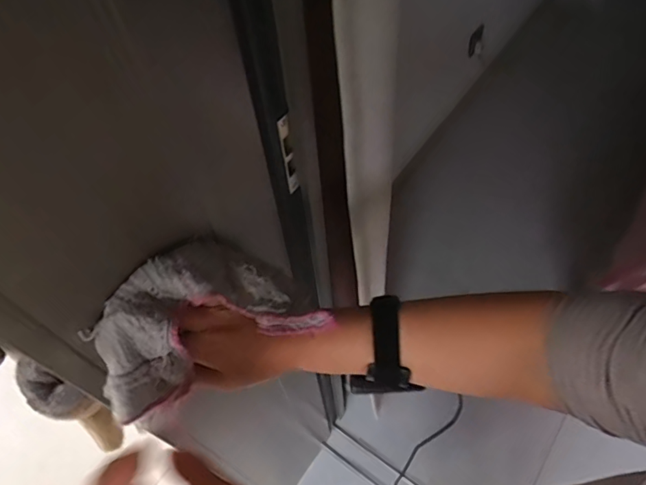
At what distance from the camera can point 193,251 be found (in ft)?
1.211

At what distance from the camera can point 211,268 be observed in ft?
1.204

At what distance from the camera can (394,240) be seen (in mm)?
1556

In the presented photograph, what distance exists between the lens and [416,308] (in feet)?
1.340

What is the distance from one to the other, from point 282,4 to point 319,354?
27.4 centimetres

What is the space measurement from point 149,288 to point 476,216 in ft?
3.935

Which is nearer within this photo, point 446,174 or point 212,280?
point 212,280

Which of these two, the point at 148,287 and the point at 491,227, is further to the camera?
the point at 491,227

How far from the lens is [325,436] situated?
51.50 inches

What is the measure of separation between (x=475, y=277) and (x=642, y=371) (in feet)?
4.444

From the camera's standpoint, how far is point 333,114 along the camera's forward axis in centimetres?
46.4

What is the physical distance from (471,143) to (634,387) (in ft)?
3.484

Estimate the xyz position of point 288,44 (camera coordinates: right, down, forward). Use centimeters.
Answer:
(-2.7, -15.4, 38.0)

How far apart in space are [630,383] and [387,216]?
0.465 m

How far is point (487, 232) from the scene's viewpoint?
1.442m

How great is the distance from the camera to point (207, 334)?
392 millimetres

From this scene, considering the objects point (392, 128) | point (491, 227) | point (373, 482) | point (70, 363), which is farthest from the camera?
point (491, 227)

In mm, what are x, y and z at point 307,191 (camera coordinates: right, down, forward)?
(-16, -55, 521)

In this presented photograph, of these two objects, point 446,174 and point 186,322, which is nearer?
point 186,322

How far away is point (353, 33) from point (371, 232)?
0.302 m

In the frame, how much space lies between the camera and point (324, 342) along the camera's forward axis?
408mm

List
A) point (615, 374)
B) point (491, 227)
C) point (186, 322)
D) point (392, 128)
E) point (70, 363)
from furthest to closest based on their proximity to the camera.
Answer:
point (491, 227)
point (392, 128)
point (186, 322)
point (70, 363)
point (615, 374)

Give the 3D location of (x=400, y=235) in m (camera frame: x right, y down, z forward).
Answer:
(0.247, -0.021, 1.552)
